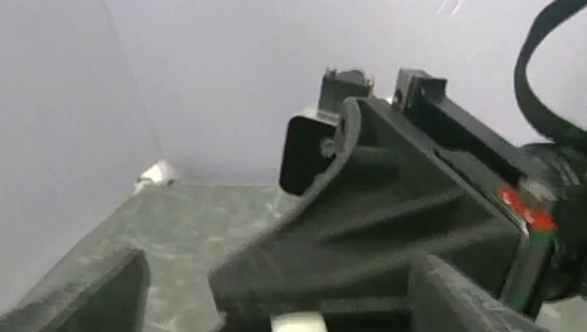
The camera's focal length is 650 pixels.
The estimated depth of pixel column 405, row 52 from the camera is 74.4 centimetres.
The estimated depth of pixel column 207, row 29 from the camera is 83.0 centimetres.
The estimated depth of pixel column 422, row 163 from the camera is 20.0 centimetres.
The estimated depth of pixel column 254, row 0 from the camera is 78.4 centimetres.
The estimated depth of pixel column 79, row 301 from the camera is 10.9 centimetres.
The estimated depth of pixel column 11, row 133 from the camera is 74.6 centimetres.
